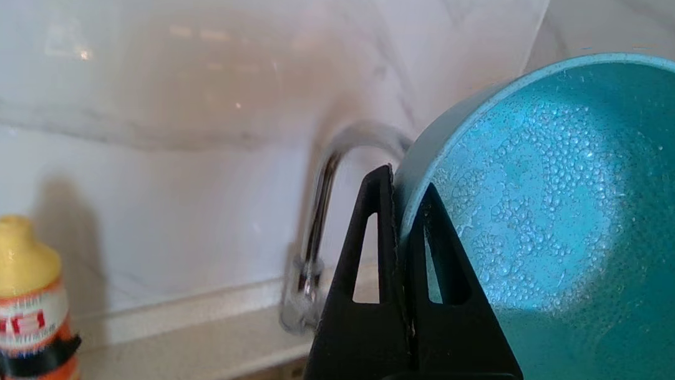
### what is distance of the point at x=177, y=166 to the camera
roughly 488 mm

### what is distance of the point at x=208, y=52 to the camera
roughly 451 mm

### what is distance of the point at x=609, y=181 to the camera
roughly 150 mm

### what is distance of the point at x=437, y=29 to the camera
roughly 574 mm

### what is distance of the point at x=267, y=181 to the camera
roughly 550 mm

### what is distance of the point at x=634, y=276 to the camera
roughly 145 mm

